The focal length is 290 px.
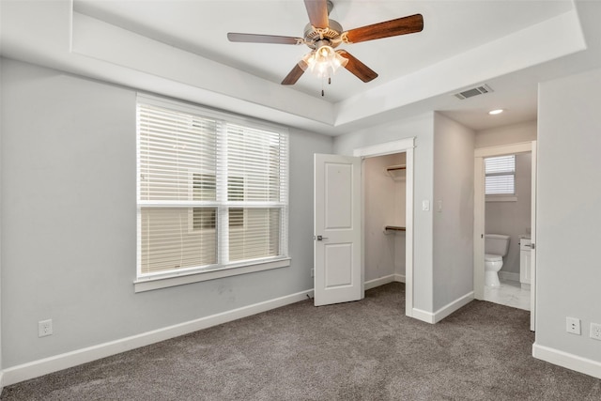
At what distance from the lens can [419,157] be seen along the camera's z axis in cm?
336

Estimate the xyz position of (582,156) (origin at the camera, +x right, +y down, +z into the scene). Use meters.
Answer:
(2.23, -0.35, 2.29)

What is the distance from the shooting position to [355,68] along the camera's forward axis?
2.08 metres

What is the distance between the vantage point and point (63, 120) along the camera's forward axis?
7.63 feet

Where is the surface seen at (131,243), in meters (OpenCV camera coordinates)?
(-1.54, 0.39, 2.65)

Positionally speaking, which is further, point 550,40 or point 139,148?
point 139,148

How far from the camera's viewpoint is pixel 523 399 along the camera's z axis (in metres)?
1.95

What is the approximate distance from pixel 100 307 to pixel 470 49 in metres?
3.86

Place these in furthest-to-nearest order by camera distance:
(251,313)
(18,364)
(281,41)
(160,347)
(251,313), (160,347), (18,364), (281,41)

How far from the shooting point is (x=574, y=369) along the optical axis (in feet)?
7.49

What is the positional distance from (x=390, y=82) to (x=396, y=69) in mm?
288

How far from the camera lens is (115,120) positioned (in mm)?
2578

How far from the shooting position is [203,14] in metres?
2.08

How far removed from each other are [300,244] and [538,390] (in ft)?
8.76

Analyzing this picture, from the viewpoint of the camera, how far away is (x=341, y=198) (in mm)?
3910

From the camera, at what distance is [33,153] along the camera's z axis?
220 centimetres

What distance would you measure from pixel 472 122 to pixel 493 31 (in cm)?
162

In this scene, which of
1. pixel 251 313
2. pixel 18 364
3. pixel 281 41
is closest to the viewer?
pixel 281 41

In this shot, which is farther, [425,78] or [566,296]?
[425,78]

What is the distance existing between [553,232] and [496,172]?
10.6ft

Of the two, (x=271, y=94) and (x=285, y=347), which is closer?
(x=285, y=347)

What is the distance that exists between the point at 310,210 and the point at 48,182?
2.80 meters

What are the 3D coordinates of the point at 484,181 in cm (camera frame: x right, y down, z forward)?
(253, -26, 399)
